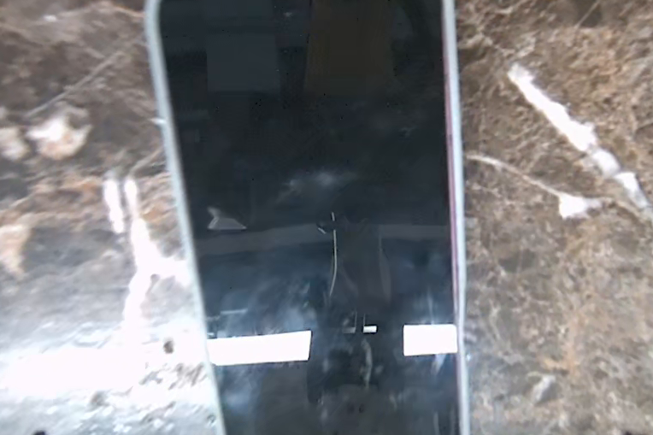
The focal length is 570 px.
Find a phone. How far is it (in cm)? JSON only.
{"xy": [304, 40], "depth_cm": 14.0}
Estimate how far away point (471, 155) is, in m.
0.158
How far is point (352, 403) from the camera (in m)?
0.166
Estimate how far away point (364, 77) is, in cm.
14.3
